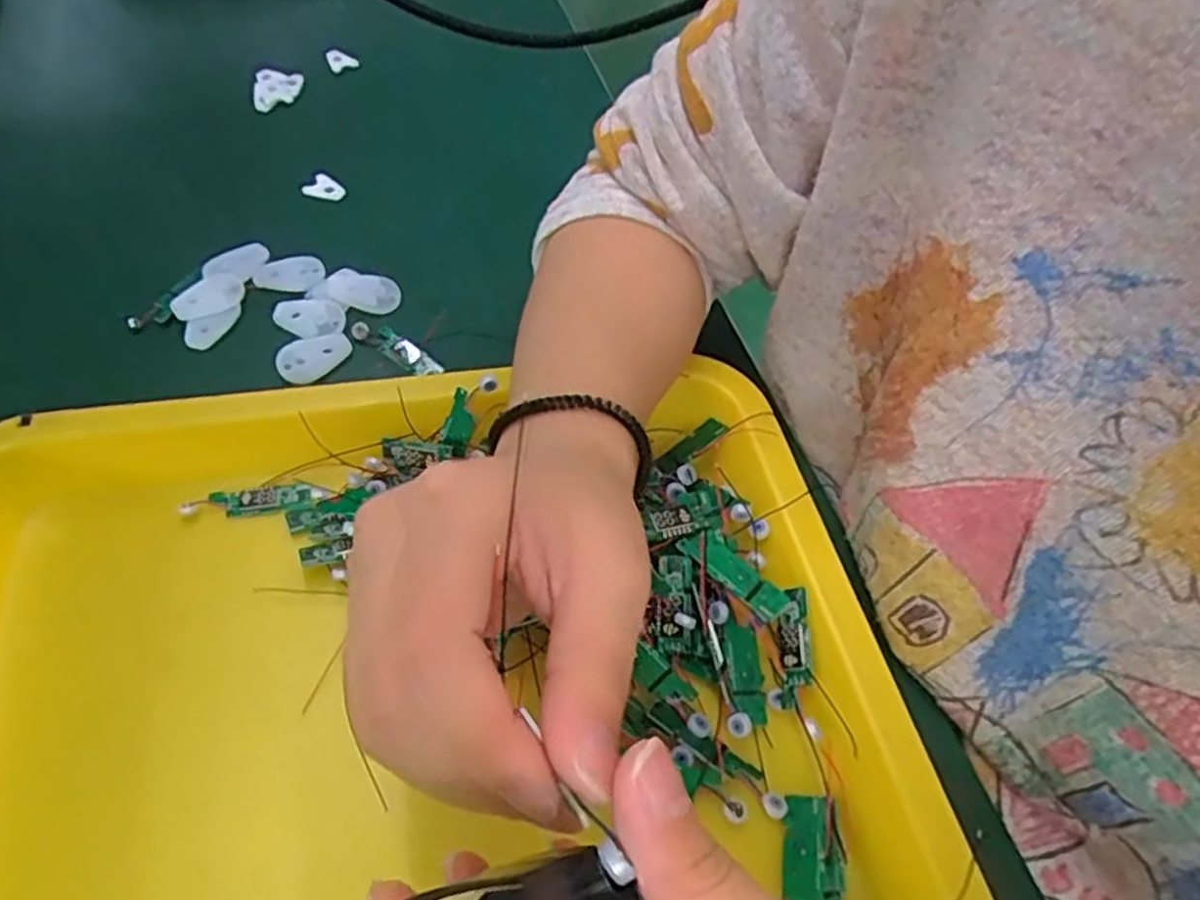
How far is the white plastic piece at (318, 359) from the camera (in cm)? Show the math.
Opposite edges: (275, 364), (352, 350)
Actual size ≈ 3.8 cm
Size in the image = √((352 − 275)² + (364 − 350)²) = 78 px
Focal length ≈ 770 px
Distance = focal length × actual size ÷ size in the image = 770 × 3.8 ÷ 78 = 37.5 cm
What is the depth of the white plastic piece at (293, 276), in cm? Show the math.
Opposite edges: (251, 276), (326, 276)
Actual size ≈ 3.8 cm
Size in the image = 326 − 251 = 75 px
Distance = focal length × actual size ÷ size in the image = 770 × 3.8 ÷ 75 = 39.0 cm
